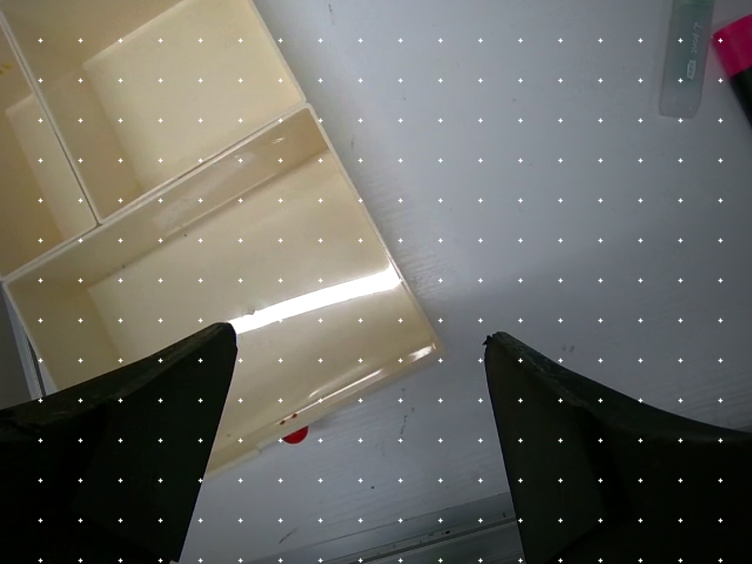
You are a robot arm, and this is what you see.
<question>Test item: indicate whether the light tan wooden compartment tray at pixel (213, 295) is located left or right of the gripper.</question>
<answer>Left</answer>
